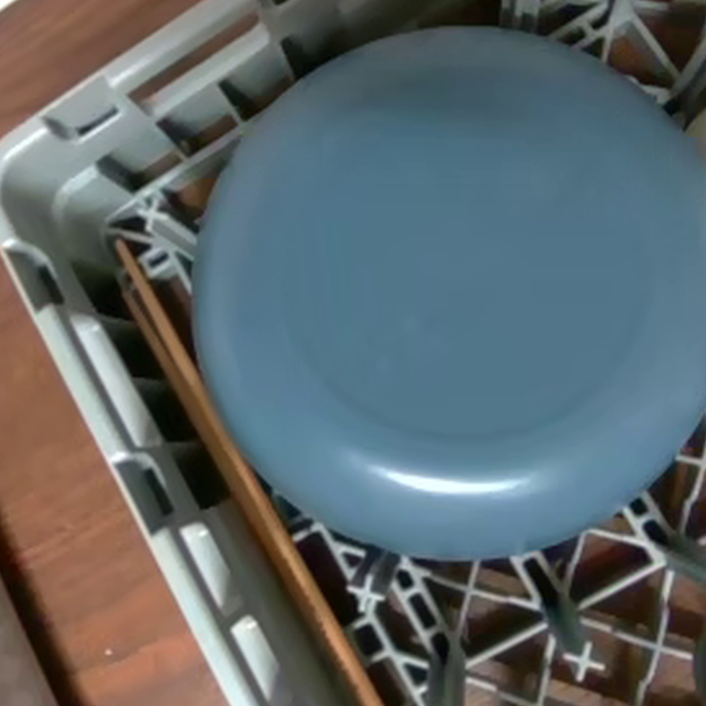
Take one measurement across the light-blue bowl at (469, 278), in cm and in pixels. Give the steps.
Physical span ≈ 18.1 cm
Edge pixels: (464, 29), (464, 557)
Span in the image = 557 − 29 = 528 px
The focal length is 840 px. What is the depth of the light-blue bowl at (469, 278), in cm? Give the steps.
Distance from the camera = focal length × physical span / span in the image = 840 × 18.1 / 528 = 28.8 cm
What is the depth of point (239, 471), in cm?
37.1
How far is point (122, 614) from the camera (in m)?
0.40
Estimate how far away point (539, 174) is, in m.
0.27
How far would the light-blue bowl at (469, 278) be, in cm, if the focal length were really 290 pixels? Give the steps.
Distance from the camera = focal length × physical span / span in the image = 290 × 18.1 / 528 = 9.9 cm
